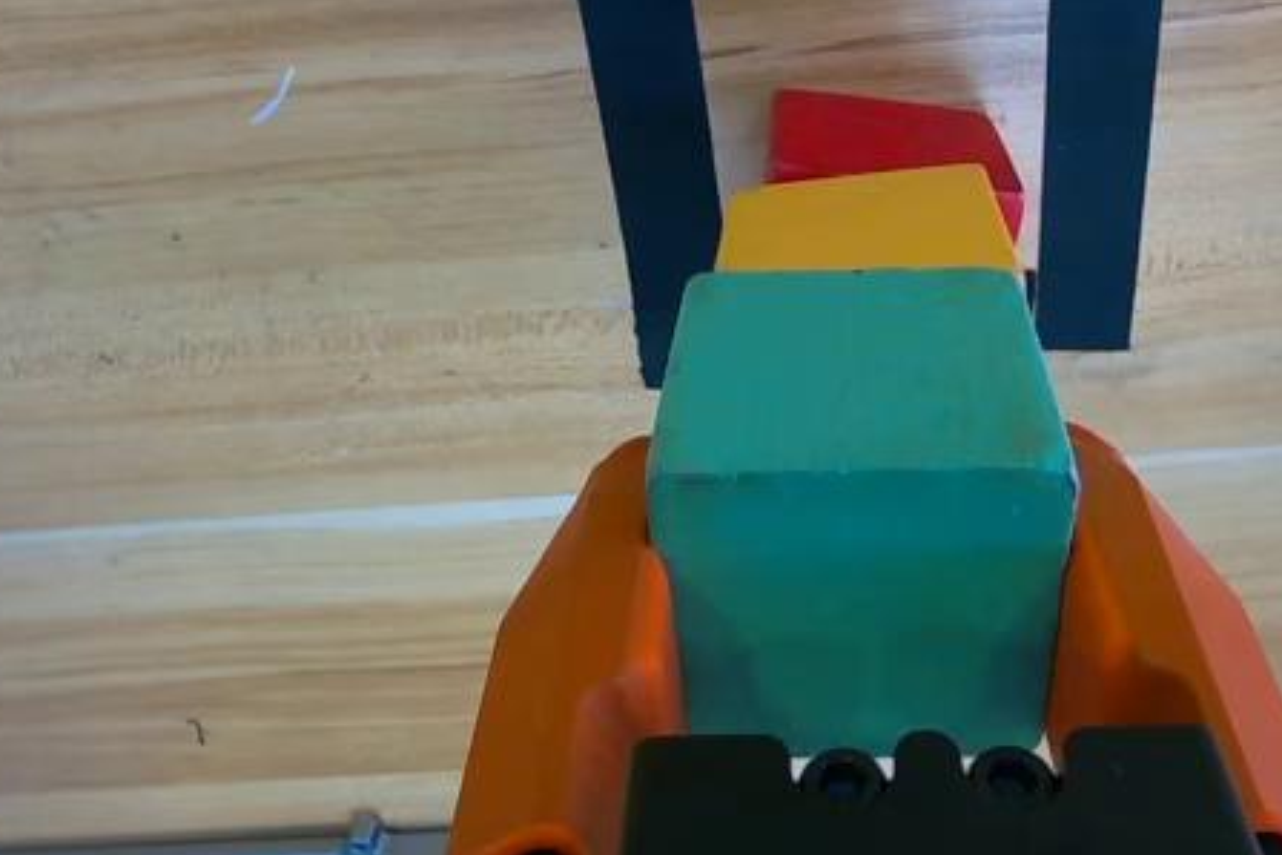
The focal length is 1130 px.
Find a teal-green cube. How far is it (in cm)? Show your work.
Position in the image: (861, 466)
Opposite edges: (649, 512), (1074, 512)
Size in pixels = 1074 − 649 = 425 px
Real size ≈ 4.1 cm
Distance = focal length × real size / size in pixels = 1130 × 4.1 / 425 = 10.9 cm
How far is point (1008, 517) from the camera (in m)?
0.11
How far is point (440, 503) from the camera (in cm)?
25.9
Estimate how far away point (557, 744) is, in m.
0.09
